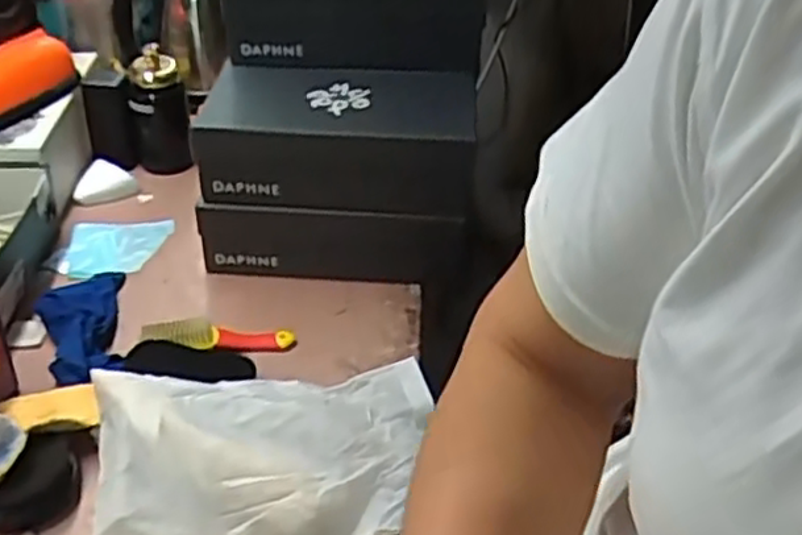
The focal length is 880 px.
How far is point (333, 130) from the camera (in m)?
0.940
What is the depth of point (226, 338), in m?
0.906
